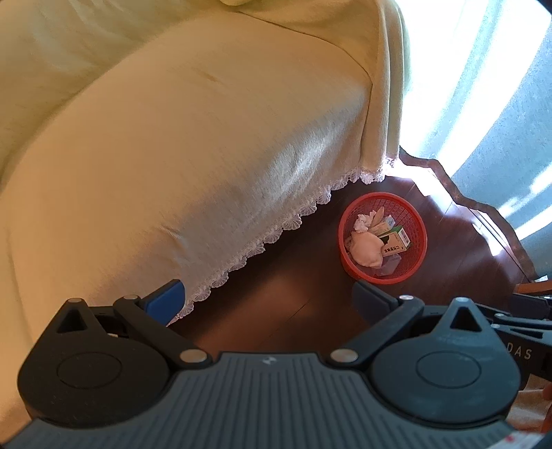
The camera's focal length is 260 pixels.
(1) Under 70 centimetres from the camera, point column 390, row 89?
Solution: Yes
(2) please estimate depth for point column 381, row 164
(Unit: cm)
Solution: 56.0
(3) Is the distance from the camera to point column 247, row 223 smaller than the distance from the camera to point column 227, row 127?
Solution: No
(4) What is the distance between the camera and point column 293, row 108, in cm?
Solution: 37.8
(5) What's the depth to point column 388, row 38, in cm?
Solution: 35.4
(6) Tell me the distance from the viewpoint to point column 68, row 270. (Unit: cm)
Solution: 28.9
